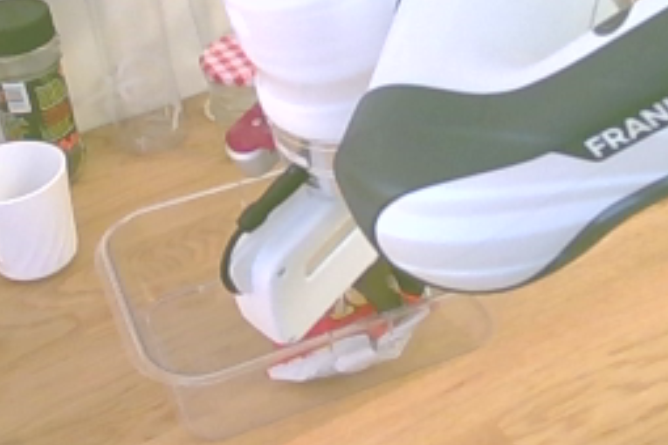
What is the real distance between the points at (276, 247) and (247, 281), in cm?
2.7
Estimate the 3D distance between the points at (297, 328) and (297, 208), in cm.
7.4
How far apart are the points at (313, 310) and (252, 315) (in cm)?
3.4
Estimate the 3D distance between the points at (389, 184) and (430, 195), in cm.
1.6
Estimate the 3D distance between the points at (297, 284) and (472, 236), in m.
0.191
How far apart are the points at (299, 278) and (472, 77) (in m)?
0.209
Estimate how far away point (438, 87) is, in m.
0.362
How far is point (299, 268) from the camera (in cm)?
53.4
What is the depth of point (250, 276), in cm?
52.4
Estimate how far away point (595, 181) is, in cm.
34.1
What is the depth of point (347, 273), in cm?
57.3
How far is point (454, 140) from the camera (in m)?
0.347
